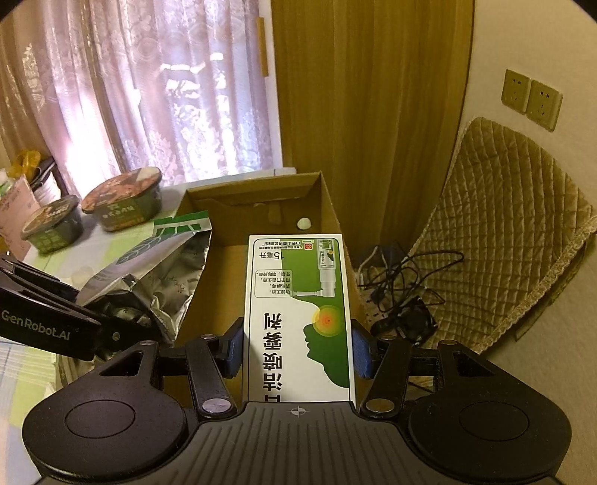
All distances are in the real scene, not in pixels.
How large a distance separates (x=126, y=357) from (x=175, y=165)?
63.20 inches

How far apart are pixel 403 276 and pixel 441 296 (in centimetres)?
12.9

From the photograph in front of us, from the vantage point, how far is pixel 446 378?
0.064 metres

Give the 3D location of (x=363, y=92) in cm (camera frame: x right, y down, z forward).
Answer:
(15.6, -39.0, 55.3)

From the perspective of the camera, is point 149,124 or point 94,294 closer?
point 94,294

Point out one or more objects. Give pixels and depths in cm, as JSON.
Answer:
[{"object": "green-and-white carton", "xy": [299, 317], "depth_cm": 12.1}]

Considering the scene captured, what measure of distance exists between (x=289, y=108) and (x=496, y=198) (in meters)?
0.502

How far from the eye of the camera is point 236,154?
4.776ft

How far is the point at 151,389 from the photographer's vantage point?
0.059m

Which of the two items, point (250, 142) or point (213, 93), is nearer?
point (213, 93)

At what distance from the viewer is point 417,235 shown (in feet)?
3.015

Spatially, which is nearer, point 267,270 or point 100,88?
point 267,270

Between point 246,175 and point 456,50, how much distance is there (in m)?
0.638

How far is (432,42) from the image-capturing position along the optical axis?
456 mm

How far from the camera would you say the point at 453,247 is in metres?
0.659

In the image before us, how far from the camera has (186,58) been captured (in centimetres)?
102.0

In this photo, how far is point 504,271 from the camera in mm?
468

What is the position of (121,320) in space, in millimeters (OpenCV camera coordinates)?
(-93, 32, 126)
